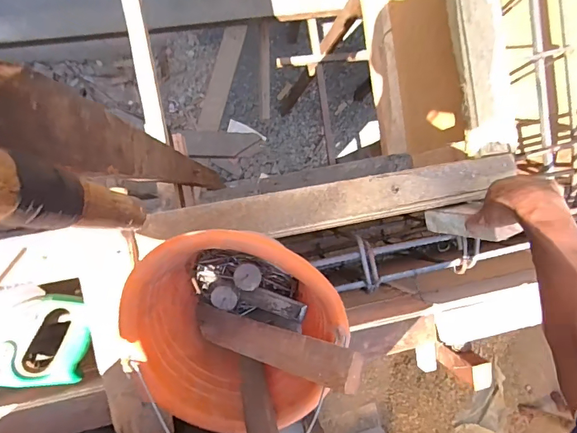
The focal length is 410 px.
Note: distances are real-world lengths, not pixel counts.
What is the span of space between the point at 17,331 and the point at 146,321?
20.7 cm

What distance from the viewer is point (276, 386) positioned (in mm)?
529

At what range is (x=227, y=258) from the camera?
0.571 m

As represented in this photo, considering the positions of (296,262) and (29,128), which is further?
(296,262)

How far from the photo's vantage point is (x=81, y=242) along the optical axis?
565 mm

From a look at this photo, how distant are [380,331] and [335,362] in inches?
9.04

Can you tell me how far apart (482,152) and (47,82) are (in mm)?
593

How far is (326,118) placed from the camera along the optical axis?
221.8 cm

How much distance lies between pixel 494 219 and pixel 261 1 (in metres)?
1.715

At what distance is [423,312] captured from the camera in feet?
2.014

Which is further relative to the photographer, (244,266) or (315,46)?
(315,46)

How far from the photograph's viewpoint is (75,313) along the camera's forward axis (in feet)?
1.874

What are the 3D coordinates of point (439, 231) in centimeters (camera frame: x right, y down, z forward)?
(24.7, 2.4, 64.6)

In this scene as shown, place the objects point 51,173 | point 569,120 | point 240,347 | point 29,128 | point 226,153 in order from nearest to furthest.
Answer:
point 29,128
point 51,173
point 240,347
point 569,120
point 226,153

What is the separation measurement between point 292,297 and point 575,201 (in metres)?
0.545

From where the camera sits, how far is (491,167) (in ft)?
2.076

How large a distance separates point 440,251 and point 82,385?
3.066ft

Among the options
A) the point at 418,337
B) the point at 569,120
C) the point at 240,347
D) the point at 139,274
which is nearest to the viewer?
the point at 139,274

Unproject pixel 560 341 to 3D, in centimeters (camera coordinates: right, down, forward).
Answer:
(24.2, 11.1, 34.3)

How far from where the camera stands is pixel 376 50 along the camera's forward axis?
0.986 metres

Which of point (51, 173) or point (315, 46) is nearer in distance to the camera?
point (51, 173)

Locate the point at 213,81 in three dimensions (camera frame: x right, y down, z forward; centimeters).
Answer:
(-33.8, -61.5, 190.2)

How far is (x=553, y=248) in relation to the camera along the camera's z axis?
1.261 feet
